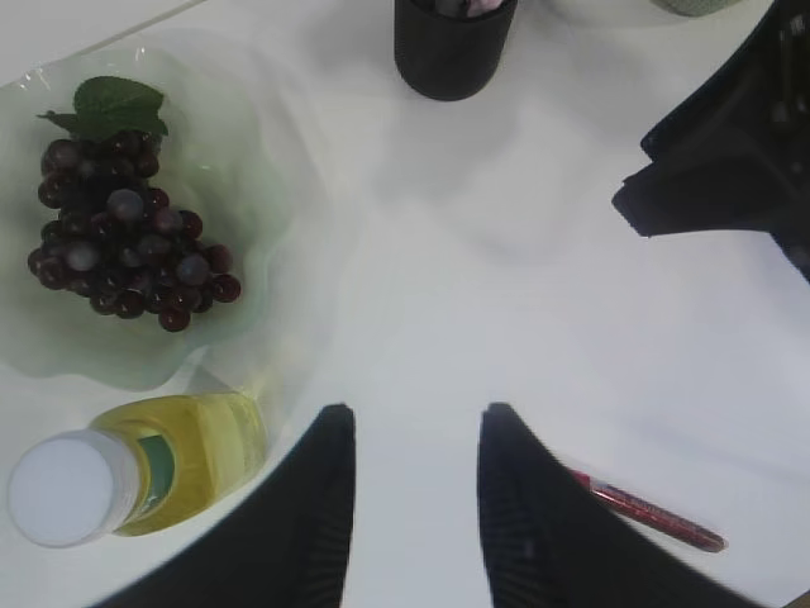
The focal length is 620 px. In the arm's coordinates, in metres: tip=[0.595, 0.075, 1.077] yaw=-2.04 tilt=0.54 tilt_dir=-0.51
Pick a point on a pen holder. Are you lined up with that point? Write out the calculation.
Pen holder: at (446, 56)
Where the gripper would land: (400, 406)
Gap right in the image ≈ 0.027 m
Gap up in the image ≈ 0.227 m
Image right, in the arm's axes = (cos(yaw), sin(yaw)) = (cos(-2.04), sin(-2.04)) = (-0.452, -0.892)
Image up, in the arm's axes = (-sin(yaw), cos(yaw)) = (0.892, -0.452)
Move = gap right × image right + gap up × image up = 0.027 × (-0.452, -0.892) + 0.227 × (0.892, -0.452) = (0.190, -0.127) m
Target = tip + move = (0.595, 0.075) + (0.190, -0.127) = (0.785, -0.052) m
Distance to move = √(0.190² + (-0.127)²) = 0.229 m
Lined up (within 0.02 m)? 0.229 ≥ 0.02, so no
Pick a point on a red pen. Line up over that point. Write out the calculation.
Red pen: at (614, 494)
Where the gripper would land: (400, 406)
Gap right in the image ≈ 0.142 m
Gap up in the image ≈ -0.056 m
Image right, in the arm's axes = (cos(yaw), sin(yaw)) = (cos(-2.04), sin(-2.04)) = (-0.452, -0.892)
Image up, in the arm's axes = (-sin(yaw), cos(yaw)) = (0.892, -0.452)
Move = gap right × image right + gap up × image up = 0.142 × (-0.452, -0.892) + (-0.056) × (0.892, -0.452) = (-0.114, -0.101) m
Target = tip + move = (0.595, 0.075) + (-0.114, -0.101) = (0.481, -0.026) m
Distance to move = √((-0.114)² + (-0.101)²) = 0.152 m
Lined up to begin with (within 0.02 m)? 0.152 ≥ 0.02, so no
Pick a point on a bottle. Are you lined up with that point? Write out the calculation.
Bottle: at (153, 461)
Where the gripper would land: (400, 406)
Gap right in the image ≈ -0.103 m
Gap up in the image ≈ -0.018 m
Image right, in the arm's axes = (cos(yaw), sin(yaw)) = (cos(-2.04), sin(-2.04)) = (-0.452, -0.892)
Image up, in the arm's axes = (-sin(yaw), cos(yaw)) = (0.892, -0.452)
Move = gap right × image right + gap up × image up = -0.103 × (-0.452, -0.892) + (-0.018) × (0.892, -0.452) = (0.031, 0.100) m
Target = tip + move = (0.595, 0.075) + (0.031, 0.100) = (0.626, 0.175) m
Distance to move = √(0.031² + 0.100²) = 0.105 m
Lined up (within 0.02 m)? 0.105 ≥ 0.02, so no
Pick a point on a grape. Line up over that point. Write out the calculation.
Grape: at (124, 203)
Where the gripper would land: (400, 406)
Gap right in the image ≈ -0.161 m
Gap up in the image ≈ 0.116 m
Image right, in the arm's axes = (cos(yaw), sin(yaw)) = (cos(-2.04), sin(-2.04)) = (-0.452, -0.892)
Image up, in the arm's axes = (-sin(yaw), cos(yaw)) = (0.892, -0.452)
Move = gap right × image right + gap up × image up = -0.161 × (-0.452, -0.892) + 0.116 × (0.892, -0.452) = (0.176, 0.091) m
Target = tip + move = (0.595, 0.075) + (0.176, 0.091) = (0.771, 0.166) m
Distance to move = √(0.176² + 0.091²) = 0.198 m
Lined up to begin with (within 0.02 m)? 0.198 ≥ 0.02, so no
